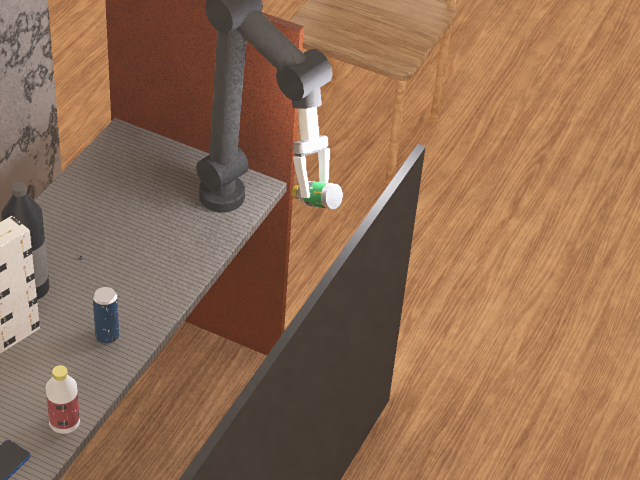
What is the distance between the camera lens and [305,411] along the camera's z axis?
10.865ft

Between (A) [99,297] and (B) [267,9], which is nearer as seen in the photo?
(A) [99,297]

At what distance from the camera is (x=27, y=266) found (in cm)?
316.3

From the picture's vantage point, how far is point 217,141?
348.9cm

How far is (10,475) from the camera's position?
9.902 ft

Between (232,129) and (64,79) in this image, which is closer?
(232,129)

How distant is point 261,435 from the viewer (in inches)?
120.34

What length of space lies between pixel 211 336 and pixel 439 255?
2.516ft

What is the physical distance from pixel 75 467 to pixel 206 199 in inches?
32.41

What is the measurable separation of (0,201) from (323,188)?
99.8cm

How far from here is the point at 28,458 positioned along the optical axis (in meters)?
3.053

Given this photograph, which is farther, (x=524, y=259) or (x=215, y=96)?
(x=524, y=259)

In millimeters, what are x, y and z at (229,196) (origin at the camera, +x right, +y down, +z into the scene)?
(-220, -106, 3613)

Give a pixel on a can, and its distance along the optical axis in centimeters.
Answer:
[106,315], 322.7 centimeters

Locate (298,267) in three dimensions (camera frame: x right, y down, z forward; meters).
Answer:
(-0.064, 0.082, 4.443)

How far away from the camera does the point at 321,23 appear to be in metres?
4.556

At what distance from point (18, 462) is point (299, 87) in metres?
1.001

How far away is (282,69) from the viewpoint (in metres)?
3.275
